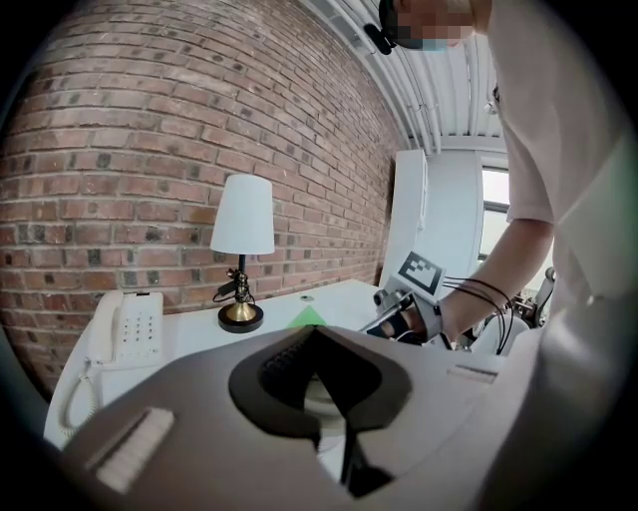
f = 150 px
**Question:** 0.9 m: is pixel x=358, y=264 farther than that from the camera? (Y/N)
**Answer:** Y

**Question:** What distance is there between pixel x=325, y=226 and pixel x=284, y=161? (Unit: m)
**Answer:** 0.363 m

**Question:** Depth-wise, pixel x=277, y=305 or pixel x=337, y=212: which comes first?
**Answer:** pixel x=277, y=305

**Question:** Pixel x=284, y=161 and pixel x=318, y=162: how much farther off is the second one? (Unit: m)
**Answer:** 0.124 m

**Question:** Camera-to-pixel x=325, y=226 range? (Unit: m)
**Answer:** 0.758 m

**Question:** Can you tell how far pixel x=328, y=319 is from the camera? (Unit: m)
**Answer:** 0.476 m

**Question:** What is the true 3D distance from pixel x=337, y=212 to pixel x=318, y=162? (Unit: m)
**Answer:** 0.282 m

